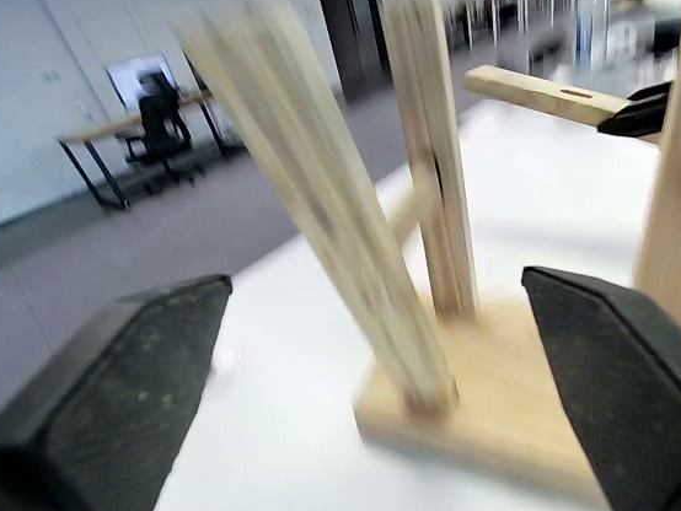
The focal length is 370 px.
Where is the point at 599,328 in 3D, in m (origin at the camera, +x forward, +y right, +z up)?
(0.066, 0.047, -0.013)

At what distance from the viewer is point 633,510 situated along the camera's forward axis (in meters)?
0.06

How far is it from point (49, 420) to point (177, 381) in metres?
0.02

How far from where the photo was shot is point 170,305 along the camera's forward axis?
7.4cm

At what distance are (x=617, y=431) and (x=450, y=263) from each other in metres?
0.20

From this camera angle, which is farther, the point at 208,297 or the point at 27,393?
the point at 208,297

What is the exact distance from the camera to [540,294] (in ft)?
0.29

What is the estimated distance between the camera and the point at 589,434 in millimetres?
70

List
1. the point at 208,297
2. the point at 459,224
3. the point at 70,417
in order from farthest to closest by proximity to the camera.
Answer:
the point at 459,224, the point at 208,297, the point at 70,417

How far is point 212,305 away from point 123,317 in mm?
26

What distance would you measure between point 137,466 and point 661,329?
3.40 inches

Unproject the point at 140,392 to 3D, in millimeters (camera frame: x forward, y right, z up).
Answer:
(62, -33, -23)

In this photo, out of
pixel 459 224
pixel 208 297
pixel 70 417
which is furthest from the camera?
pixel 459 224

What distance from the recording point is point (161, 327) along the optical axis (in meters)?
0.07

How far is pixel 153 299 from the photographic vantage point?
7.2 cm

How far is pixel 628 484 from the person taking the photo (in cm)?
5.9

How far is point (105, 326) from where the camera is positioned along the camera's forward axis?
63 mm

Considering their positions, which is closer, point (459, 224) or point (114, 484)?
point (114, 484)

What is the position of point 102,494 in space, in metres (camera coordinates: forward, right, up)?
(0.054, -0.034, -0.035)

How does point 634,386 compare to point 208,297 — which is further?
point 208,297

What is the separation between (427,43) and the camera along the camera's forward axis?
18.3 centimetres
